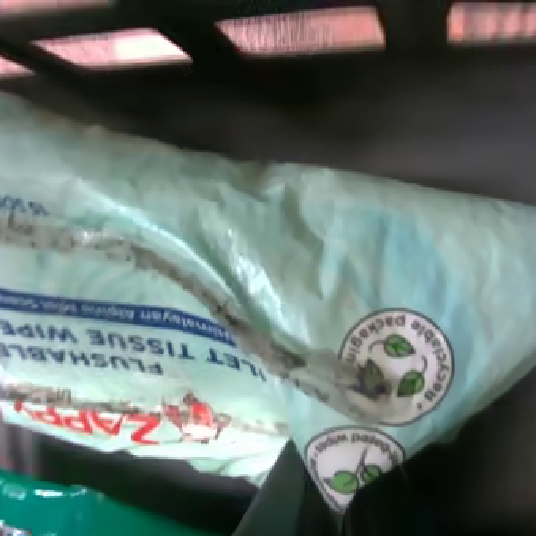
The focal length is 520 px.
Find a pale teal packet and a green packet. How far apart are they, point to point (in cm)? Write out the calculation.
Pale teal packet: pixel (427, 283), depth ≈ 7.9 cm
Green packet: pixel (16, 522), depth ≈ 11.2 cm
Gap in the image plane ≈ 10.0 cm
Depth gap = 11.2 − 7.9 = 3.3 cm
Distance = √(gap in the image plane² + depth gap²) = √(10.0² + 3.3²) = 10.5 cm
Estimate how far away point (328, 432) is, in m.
0.076
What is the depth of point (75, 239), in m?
0.093
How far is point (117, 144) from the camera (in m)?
0.094
